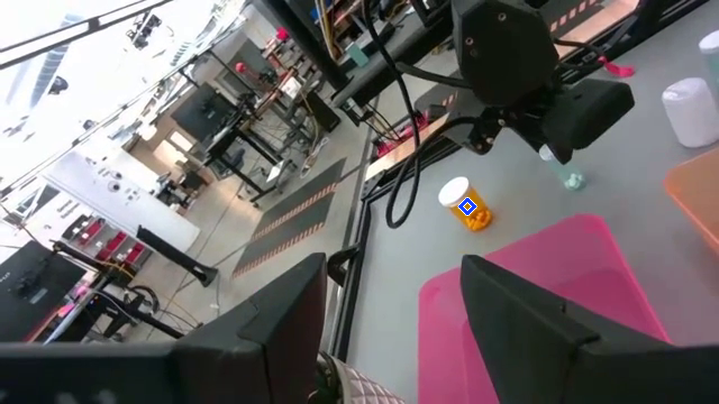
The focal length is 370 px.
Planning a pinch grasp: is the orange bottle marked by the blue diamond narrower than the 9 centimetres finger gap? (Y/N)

Y

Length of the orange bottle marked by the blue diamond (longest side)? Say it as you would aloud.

eight centimetres

